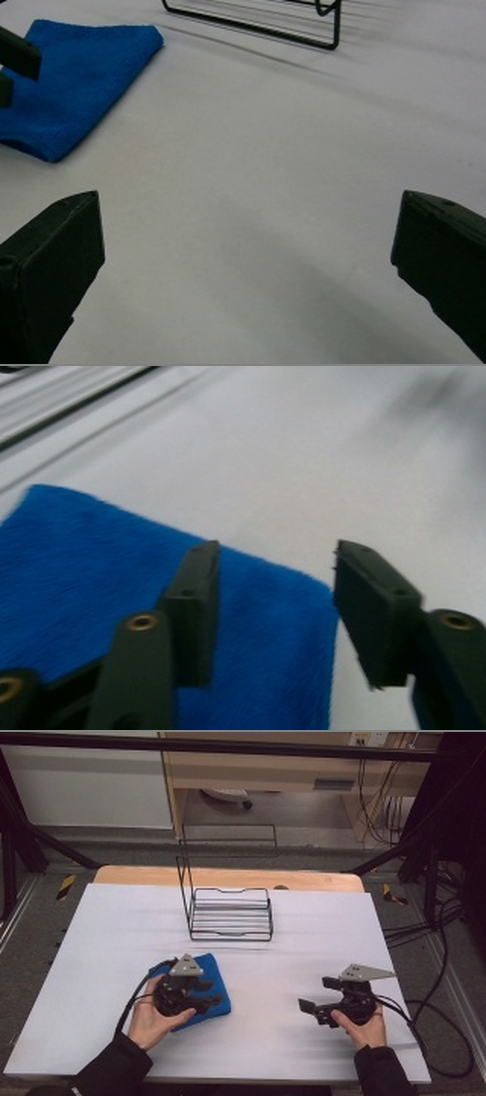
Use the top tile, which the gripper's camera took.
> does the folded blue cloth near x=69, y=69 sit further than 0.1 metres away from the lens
yes
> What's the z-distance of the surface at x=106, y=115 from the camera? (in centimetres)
24.7
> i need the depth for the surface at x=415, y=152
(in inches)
7.1
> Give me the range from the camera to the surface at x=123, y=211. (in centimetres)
18.7
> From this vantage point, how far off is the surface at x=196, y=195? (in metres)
0.186
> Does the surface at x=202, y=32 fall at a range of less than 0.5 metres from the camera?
yes
